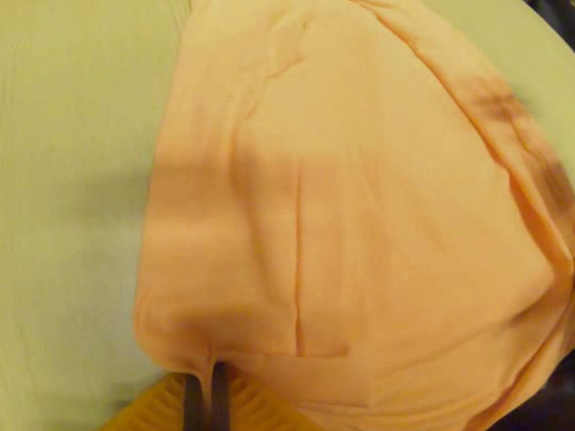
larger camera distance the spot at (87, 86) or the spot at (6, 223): The spot at (87, 86).
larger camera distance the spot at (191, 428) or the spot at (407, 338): The spot at (407, 338).
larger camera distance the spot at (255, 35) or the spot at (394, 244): The spot at (255, 35).
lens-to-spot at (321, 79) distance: 19.2 cm.
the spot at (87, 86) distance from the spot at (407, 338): 23.8 cm.
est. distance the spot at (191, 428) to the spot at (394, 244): 12.8 cm.
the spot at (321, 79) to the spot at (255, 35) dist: 5.6 cm.
